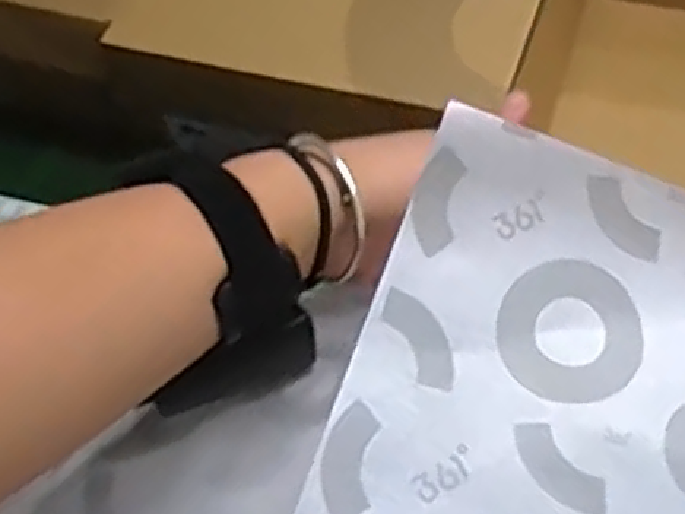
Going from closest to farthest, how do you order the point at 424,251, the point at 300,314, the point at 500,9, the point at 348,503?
the point at 348,503
the point at 424,251
the point at 300,314
the point at 500,9

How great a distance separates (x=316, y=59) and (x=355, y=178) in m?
0.17

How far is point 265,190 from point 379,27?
206 mm

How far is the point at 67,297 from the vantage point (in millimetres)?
324

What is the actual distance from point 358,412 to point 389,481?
2.2 centimetres

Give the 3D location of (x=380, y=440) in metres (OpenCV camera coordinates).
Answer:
(0.013, 0.055, 0.292)

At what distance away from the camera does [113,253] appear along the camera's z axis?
0.33 metres

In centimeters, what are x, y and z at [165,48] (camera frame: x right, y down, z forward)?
(-9.6, -11.7, 55.1)

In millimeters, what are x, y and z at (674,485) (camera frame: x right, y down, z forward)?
(101, 70, 282)

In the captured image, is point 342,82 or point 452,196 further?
point 342,82

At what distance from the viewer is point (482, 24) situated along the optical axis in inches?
20.70

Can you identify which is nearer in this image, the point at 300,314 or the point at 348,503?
the point at 348,503

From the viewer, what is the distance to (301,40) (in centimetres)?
54.3

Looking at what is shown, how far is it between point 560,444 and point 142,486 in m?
0.19

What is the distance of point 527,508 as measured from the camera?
0.28 metres

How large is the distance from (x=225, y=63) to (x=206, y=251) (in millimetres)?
224

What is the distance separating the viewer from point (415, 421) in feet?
0.97

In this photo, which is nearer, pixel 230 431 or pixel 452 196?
pixel 452 196

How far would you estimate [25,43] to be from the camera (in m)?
0.59

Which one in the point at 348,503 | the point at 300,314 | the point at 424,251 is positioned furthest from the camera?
the point at 300,314

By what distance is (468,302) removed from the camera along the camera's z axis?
1.014ft

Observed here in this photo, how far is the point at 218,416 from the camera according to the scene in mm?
419

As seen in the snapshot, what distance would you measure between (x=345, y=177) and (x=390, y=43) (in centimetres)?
18.4
